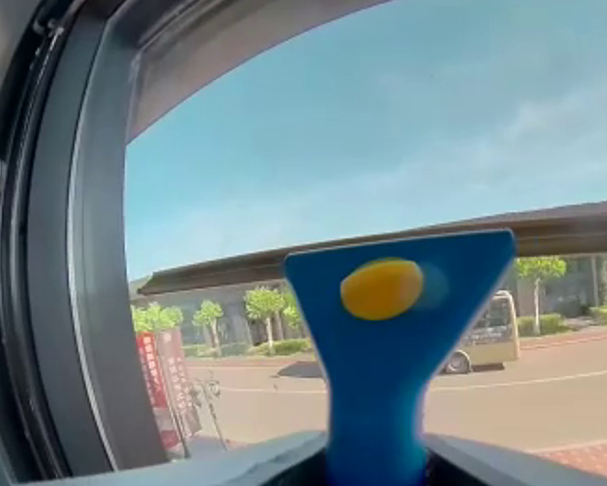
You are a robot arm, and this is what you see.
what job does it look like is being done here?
Probably cleaning a window

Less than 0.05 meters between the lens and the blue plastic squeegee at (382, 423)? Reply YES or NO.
NO

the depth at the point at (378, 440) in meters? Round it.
about 0.07 meters

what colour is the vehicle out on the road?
It's beige.

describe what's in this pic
A flat blue tool with a flared end and a yellow oval on it is held up in front of a window, with a road, small trees, a parked or passing vehicle and a low building outside under a blue sky.

